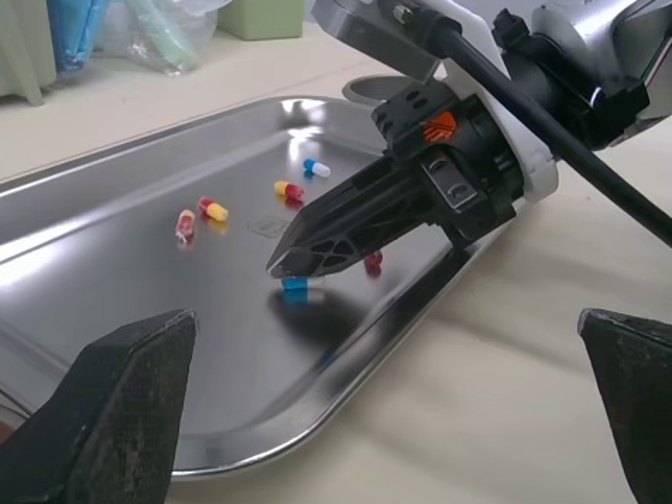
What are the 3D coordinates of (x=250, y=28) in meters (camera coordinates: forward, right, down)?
(0.711, -0.107, -0.281)

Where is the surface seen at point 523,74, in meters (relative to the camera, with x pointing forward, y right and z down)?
(0.211, 0.071, -0.067)

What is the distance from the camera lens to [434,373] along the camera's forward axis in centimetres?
20.5

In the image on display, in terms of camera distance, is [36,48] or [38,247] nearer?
[38,247]

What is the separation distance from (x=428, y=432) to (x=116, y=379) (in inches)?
5.26

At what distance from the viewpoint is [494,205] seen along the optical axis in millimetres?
200

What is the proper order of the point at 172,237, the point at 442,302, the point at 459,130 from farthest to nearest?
1. the point at 172,237
2. the point at 442,302
3. the point at 459,130

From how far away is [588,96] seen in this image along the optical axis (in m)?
0.21

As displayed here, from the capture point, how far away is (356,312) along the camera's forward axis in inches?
9.20

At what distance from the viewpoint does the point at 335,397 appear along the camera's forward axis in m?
0.16

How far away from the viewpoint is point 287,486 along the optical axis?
6.38 inches

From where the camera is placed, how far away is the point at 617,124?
211 mm

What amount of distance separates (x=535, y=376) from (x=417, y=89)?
0.387ft

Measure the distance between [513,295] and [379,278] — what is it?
0.06 metres

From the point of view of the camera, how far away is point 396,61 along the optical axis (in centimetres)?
18.7

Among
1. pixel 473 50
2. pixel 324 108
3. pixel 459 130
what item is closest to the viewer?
pixel 473 50

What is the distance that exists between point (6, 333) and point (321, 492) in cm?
14.1

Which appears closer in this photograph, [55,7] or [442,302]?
[442,302]

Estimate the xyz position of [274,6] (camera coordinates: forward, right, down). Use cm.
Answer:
(71.3, -7.7, -31.0)

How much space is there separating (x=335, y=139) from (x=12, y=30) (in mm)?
266

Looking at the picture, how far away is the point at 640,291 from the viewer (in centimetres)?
25.3

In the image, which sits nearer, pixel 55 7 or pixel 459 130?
pixel 459 130

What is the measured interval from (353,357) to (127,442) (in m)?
0.11
